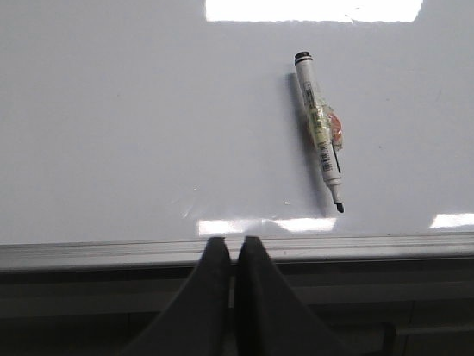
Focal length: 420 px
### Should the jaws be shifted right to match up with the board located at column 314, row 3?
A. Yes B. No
A.

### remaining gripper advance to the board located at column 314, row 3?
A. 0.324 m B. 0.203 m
A.

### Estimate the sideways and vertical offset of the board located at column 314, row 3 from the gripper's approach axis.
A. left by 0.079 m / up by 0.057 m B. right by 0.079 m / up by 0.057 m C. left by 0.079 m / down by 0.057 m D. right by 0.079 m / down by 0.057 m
B.

